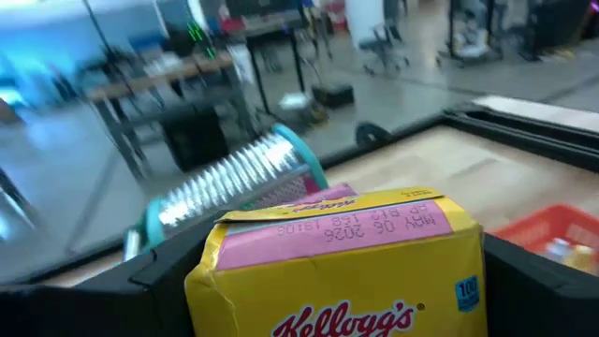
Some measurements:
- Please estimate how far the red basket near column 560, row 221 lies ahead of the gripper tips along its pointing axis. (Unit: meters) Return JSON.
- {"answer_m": 0.138}
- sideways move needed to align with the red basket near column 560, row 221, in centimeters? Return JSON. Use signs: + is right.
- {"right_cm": 21.7}
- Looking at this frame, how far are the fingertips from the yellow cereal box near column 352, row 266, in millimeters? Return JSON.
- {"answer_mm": 44}
